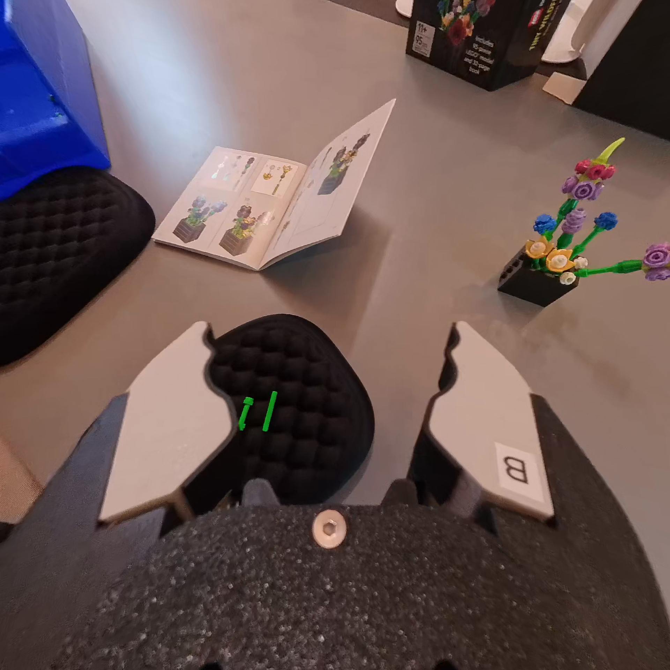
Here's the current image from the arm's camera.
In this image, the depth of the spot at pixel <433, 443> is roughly 69 millimetres.
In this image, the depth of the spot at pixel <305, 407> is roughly 175 millimetres.
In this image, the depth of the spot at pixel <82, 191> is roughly 243 millimetres.
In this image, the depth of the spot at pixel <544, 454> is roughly 67 millimetres.
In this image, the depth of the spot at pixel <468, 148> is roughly 268 millimetres.
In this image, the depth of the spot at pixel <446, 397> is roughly 83 millimetres.
